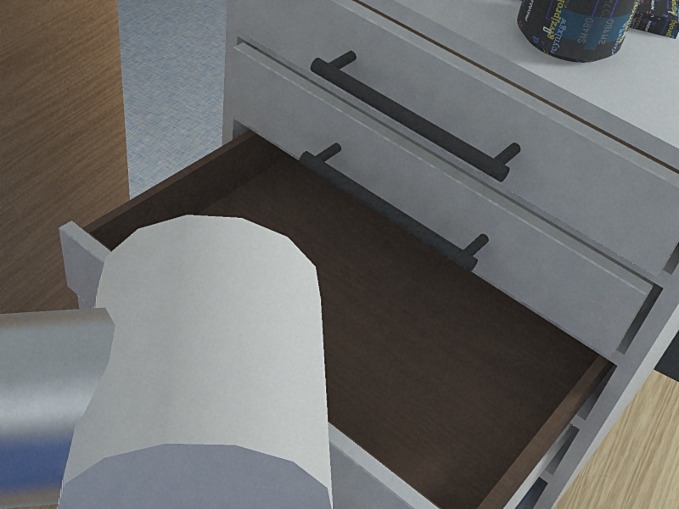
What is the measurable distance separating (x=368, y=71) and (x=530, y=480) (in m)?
0.34

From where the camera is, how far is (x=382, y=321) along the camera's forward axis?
0.72m

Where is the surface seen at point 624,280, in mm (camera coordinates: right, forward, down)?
(190, 571, 17)

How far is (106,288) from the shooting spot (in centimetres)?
35.6

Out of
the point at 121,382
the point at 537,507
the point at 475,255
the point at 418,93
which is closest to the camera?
the point at 121,382

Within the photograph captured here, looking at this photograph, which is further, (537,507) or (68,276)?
(537,507)

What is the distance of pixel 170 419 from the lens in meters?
0.29

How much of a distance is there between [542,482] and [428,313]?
231mm

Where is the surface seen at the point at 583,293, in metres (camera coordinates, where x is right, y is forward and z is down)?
(0.171, 0.598, 0.027)

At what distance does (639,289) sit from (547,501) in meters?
0.28

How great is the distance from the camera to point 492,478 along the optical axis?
2.062 feet

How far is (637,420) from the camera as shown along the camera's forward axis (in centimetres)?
91.9

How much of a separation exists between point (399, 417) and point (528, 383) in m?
0.12

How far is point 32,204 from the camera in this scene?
1.13 meters

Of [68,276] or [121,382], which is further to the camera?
[68,276]

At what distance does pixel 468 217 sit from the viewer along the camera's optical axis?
2.076ft

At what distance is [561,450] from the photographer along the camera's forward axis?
0.76 meters

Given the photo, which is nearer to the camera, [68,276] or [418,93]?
[418,93]

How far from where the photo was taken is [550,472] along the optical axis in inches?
29.18

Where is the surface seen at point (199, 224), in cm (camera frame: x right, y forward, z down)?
(-5.8, 35.7, -1.3)

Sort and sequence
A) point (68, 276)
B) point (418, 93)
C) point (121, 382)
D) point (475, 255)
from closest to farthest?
1. point (121, 382)
2. point (418, 93)
3. point (475, 255)
4. point (68, 276)

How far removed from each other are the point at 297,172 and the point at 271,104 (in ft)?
0.45

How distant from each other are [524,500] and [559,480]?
41 millimetres
